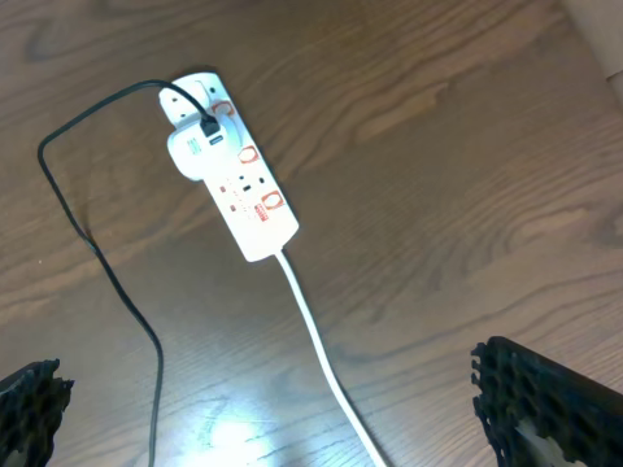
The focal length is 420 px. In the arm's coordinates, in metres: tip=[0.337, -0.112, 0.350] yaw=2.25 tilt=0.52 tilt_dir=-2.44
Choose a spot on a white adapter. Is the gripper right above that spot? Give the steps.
White adapter: at (218, 157)
Where the gripper would land: (257, 294)
Gap right in the image ~ -0.038 m
Gap up in the image ~ 0.134 m
Image right, in the arm's axes = (cos(yaw), sin(yaw)) = (cos(2.25), sin(2.25)) = (-0.628, 0.778)
Image up, in the arm's axes = (-sin(yaw), cos(yaw)) = (-0.778, -0.628)
Move = gap right * image right + gap up * image up = -0.038 * (-0.628, 0.778) + 0.134 * (-0.778, -0.628) = (-0.080, -0.114) m
New position = tip + move = (0.337, -0.112) + (-0.080, -0.114) = (0.257, -0.226) m
Distance to move = sqrt((-0.080)**2 + (-0.114)**2) = 0.139 m
Lined up (within 0.02 m)? 0.139 >= 0.02, so no
